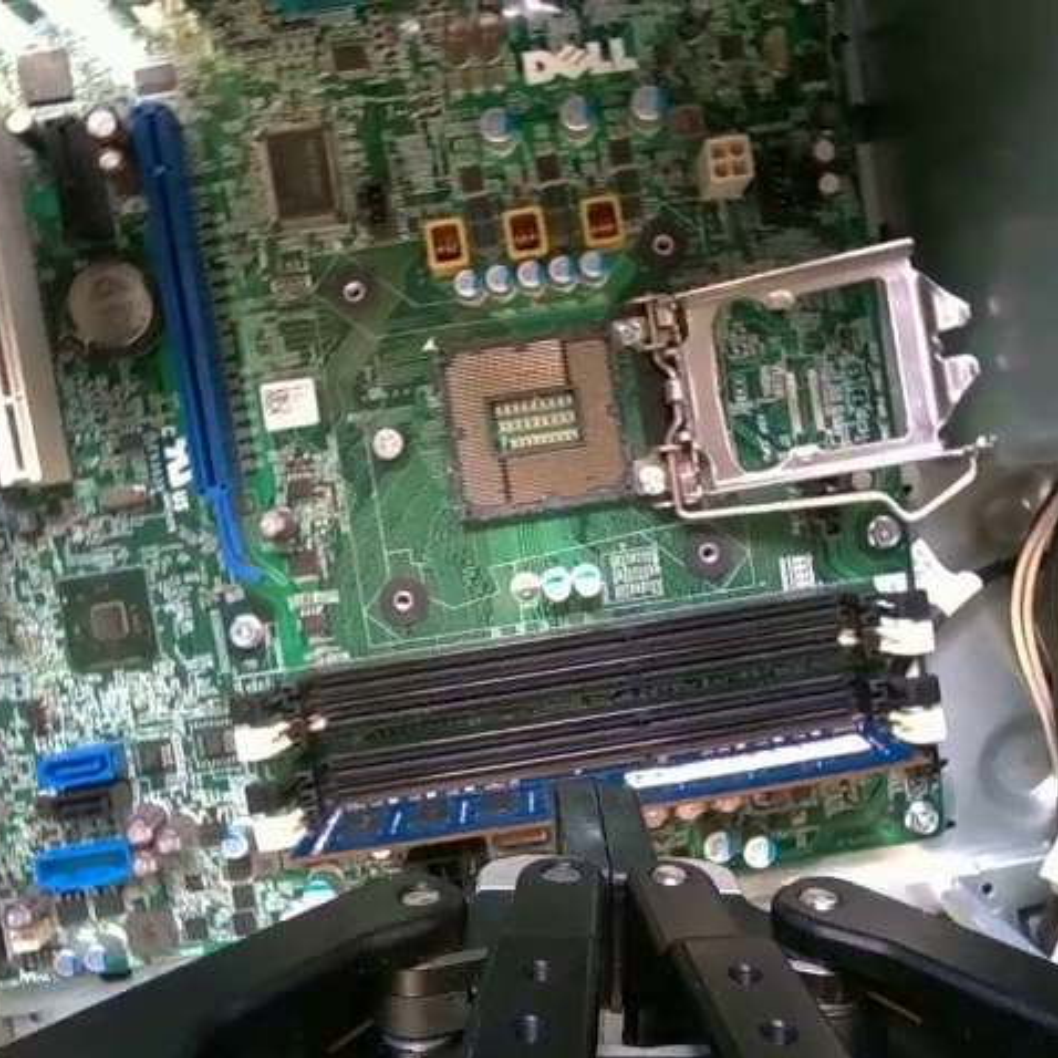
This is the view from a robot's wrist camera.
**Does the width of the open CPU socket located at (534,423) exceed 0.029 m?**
Yes

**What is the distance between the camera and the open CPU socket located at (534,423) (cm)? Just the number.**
21.1

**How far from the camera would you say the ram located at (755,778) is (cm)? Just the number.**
18.5

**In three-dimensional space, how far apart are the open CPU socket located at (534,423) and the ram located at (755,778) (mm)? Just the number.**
95

